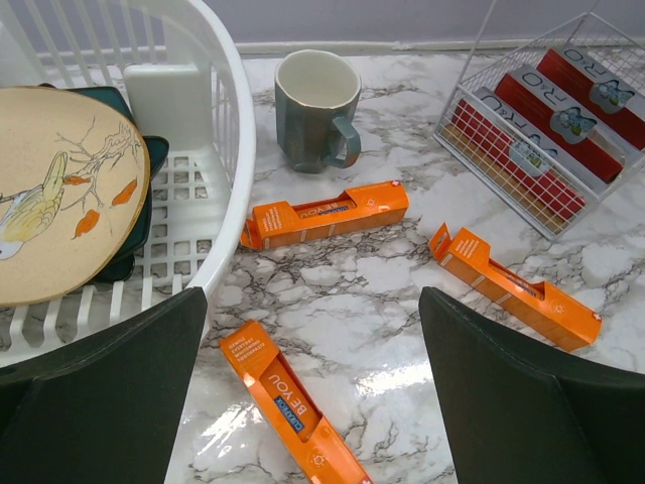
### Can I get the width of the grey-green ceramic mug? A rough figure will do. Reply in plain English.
From the image, the width of the grey-green ceramic mug is estimated at 8 cm.

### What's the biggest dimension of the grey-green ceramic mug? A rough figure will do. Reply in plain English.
The longest visible dimension of the grey-green ceramic mug is 12 cm.

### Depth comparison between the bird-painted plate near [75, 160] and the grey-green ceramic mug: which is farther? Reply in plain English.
In this photo, of the bird-painted plate near [75, 160] and the grey-green ceramic mug, the more distant one is the grey-green ceramic mug.

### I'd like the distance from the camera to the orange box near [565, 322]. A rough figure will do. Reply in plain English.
In this image, the depth of the orange box near [565, 322] is roughly 37 cm.

